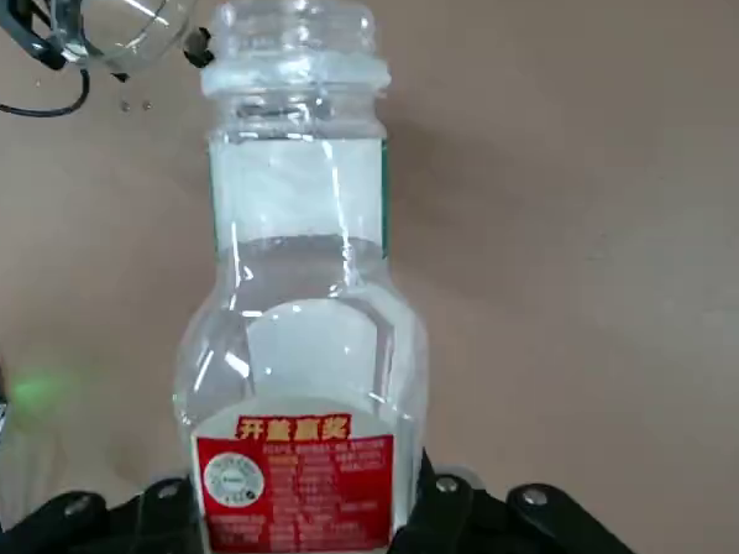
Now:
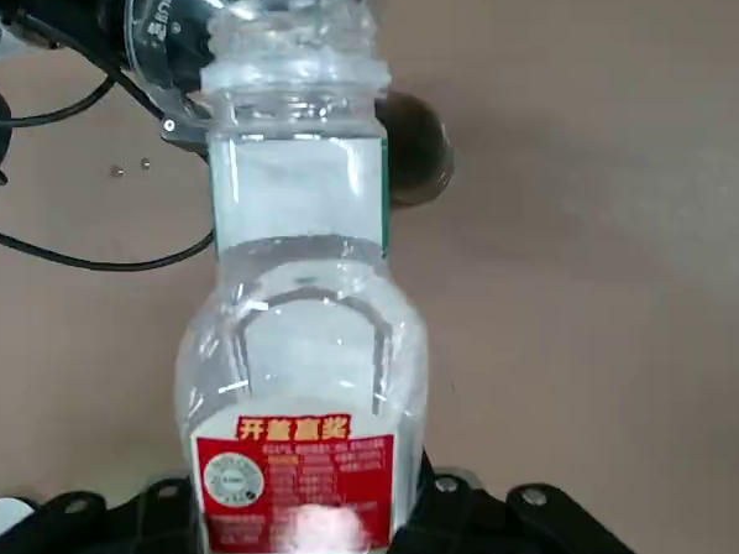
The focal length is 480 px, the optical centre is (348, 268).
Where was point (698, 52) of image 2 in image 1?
[576, 114]
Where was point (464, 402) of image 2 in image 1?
hidden
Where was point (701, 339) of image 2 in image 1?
[519, 352]
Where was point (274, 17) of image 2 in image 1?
moved
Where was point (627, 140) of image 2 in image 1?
[504, 172]
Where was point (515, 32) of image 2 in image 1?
[443, 65]
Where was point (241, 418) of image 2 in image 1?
moved
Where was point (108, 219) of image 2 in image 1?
[108, 142]
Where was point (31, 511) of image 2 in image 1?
out of view
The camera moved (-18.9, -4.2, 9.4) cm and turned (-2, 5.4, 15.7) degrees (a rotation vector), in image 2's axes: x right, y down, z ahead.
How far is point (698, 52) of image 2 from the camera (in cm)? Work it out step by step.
Same point in image 1: (576, 114)
Lens distortion: small
Corrected for the turn = (576, 114) rotated by (2, -5.4, -15.7) degrees = (475, 52)
Parallax in x = 475 - 698 = -223 px
Pixels from centre = 475 - 348 = 127 px
Depth = (focal length * move right - pixels from centre * move ahead) / parallax = (480 * (-18.9) - 127 * 9.4) / (-223) = (-9072 - 1193.8) / (-223) = -10265.8 / (-223) = 46.0 cm
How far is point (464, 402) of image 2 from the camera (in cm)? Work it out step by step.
Same point in image 1: hidden, so can't triangulate
Estimated depth: about 53.2 cm
